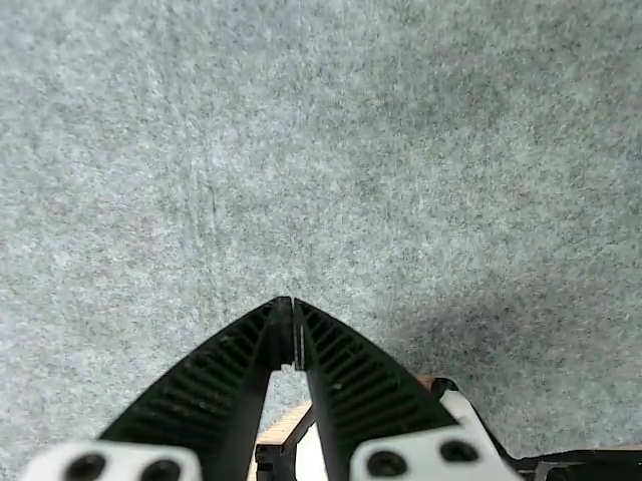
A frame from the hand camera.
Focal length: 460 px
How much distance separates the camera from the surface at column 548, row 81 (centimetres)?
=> 17.7
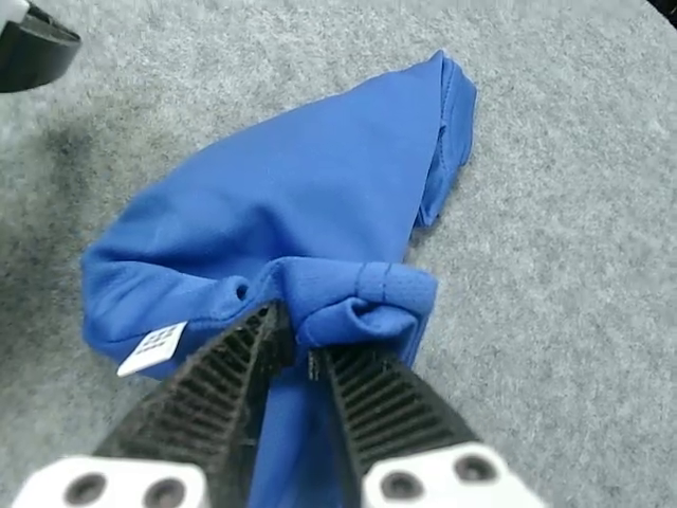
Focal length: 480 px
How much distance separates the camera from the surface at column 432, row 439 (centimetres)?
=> 8.6
